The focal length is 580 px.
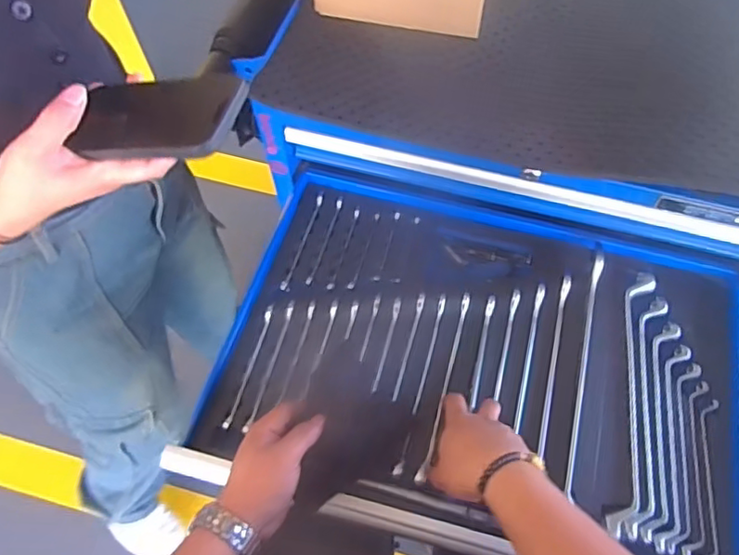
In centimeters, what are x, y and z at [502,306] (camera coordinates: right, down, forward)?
(16.3, 3.5, 70.0)

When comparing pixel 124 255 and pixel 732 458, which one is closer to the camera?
pixel 732 458

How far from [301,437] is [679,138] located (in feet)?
1.64

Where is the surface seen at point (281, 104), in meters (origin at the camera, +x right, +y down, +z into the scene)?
(-0.098, -0.194, 0.658)

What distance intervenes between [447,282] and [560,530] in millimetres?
356

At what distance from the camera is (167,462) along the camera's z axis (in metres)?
0.62

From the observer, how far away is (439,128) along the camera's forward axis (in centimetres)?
64.8

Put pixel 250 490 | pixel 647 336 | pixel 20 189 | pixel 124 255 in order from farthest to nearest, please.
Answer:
pixel 124 255
pixel 647 336
pixel 250 490
pixel 20 189

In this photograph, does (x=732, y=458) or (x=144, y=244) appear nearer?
(x=732, y=458)

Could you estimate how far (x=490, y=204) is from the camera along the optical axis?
30.66 inches

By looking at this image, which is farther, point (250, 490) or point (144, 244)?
point (144, 244)

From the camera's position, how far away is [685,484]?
0.61 metres

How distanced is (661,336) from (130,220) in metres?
0.66

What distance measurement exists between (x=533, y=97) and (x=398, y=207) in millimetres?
228

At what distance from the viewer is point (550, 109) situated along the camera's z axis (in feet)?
2.13

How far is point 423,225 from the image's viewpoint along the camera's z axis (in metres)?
0.78

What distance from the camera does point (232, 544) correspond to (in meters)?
0.50

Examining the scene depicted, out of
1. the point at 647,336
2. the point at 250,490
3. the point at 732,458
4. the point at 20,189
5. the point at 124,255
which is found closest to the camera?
the point at 20,189

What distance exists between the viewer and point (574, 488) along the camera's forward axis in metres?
0.61

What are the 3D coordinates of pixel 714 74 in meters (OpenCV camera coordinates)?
(0.400, -0.235, 0.645)

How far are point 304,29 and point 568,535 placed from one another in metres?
0.62

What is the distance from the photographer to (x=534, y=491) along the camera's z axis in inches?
18.51

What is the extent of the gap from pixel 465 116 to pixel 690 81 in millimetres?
263
